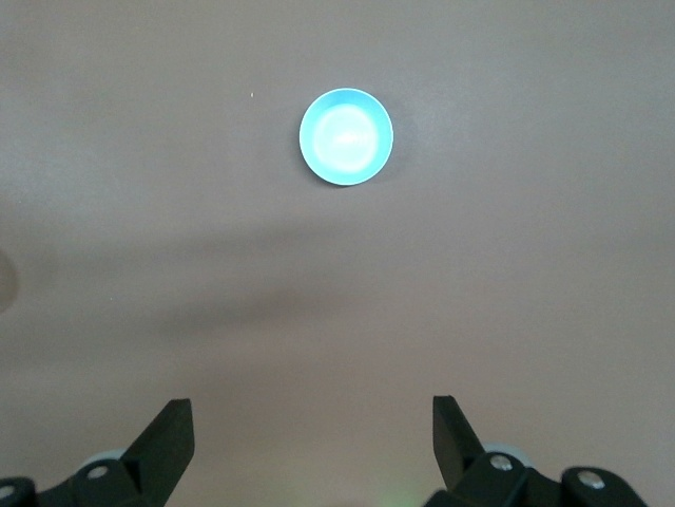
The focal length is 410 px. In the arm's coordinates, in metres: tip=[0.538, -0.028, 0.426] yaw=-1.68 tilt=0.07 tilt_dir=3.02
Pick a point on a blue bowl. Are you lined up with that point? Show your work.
Blue bowl: pixel (347, 137)
Going straight down, the gripper lands at: (329, 240)
Gap right in the image ≈ 0.027 m
Gap up in the image ≈ 0.142 m
Image right, in the arm's axes = (cos(yaw), sin(yaw)) = (cos(-1.68), sin(-1.68)) = (-0.109, -0.994)
Image up, in the arm's axes = (-sin(yaw), cos(yaw)) = (0.994, -0.109)
Move = gap right * image right + gap up * image up = 0.027 * (-0.109, -0.994) + 0.142 * (0.994, -0.109) = (0.138, -0.042) m
Goal = tip + move = (0.538, -0.028) + (0.138, -0.042) = (0.676, -0.070) m
Length of the move = sqrt(0.138^2 + (-0.042)^2) = 0.144 m
Lined up (within 0.02 m)? 0.144 >= 0.02, so no
